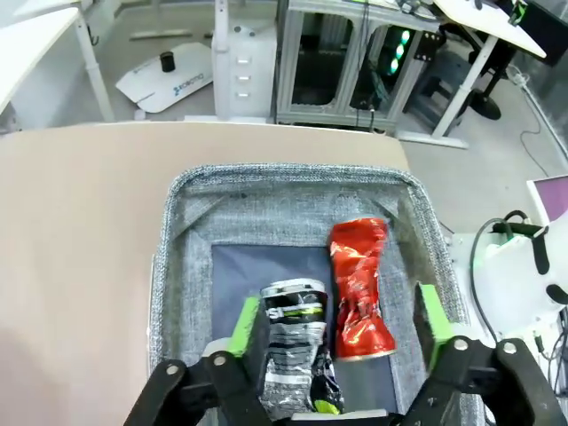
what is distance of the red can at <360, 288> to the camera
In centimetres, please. about 24.7 centimetres
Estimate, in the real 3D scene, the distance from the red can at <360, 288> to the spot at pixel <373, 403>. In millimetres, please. about 109 millimetres
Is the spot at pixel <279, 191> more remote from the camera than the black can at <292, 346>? yes
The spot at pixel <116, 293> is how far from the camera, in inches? about 10.7 inches
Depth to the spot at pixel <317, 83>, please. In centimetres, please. about 156.3 centimetres
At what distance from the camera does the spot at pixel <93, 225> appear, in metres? about 0.300 metres
